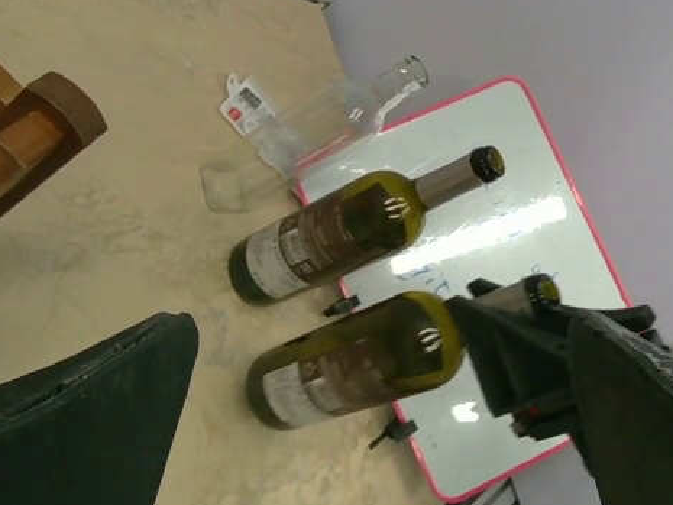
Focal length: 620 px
Lining my fingers up with the wine bottle located at (362, 222) takes a sideways move of 3 centimetres left.
Measured along the approach axis, the fingertips are short of the wine bottle located at (362, 222) by 27 centimetres.
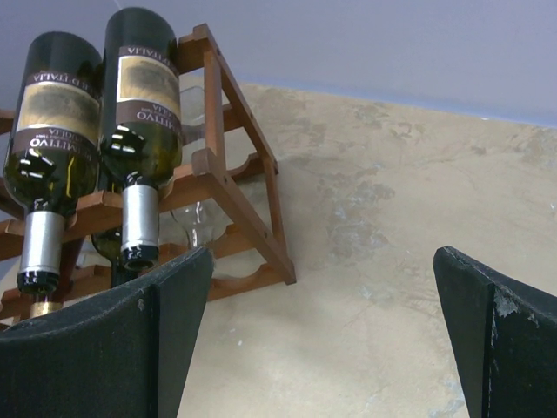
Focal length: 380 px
Lining my fingers up with the wine rack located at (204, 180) takes a sideways move of 10 centimetres left.
Measured along the approach axis, the fingertips are short of the wine bottle located at (51, 163) by 17 centimetres.
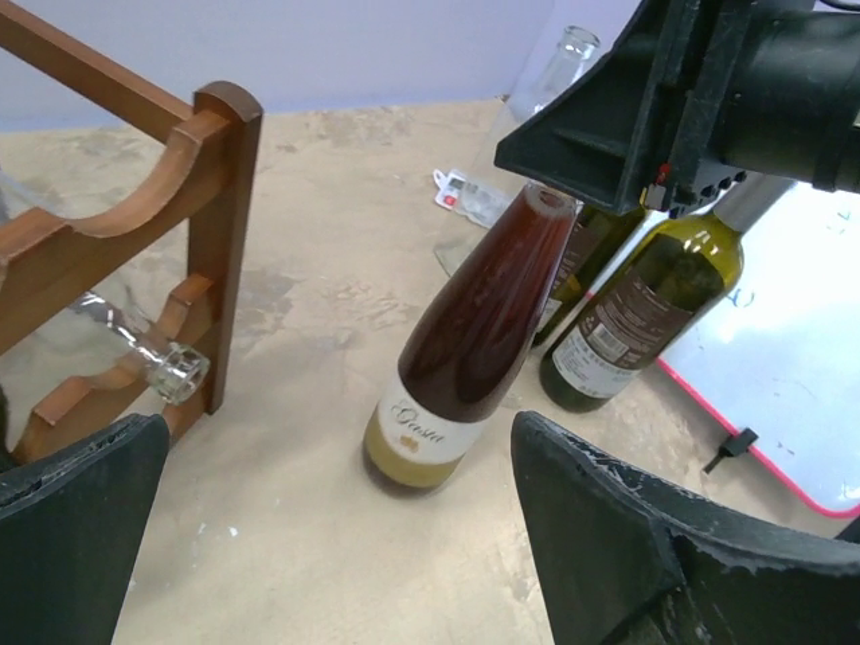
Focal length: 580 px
Lining my fingers up with the white label located at (430, 440) takes a sideways move of 5 centimetres right.
Measured along the approach axis, the fingertips are short of the white label located at (430, 440) by 13 centimetres.
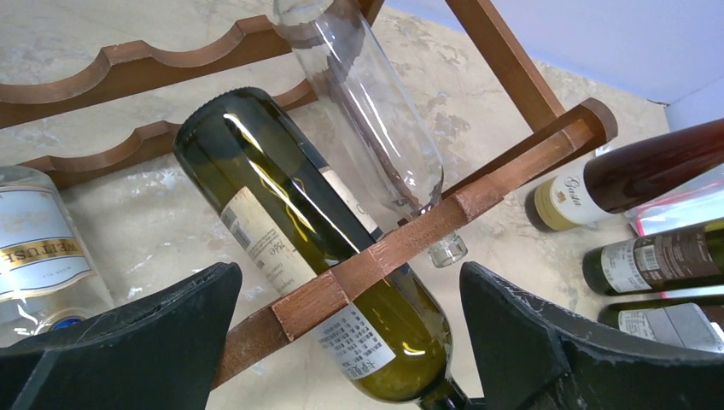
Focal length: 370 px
Lining my fingers up with the dark green bottle located at (294, 226) takes a sideways move of 3 centimetres left.
Measured along the approach axis, the fingertips are short of the dark green bottle located at (294, 226) by 4 centimetres.
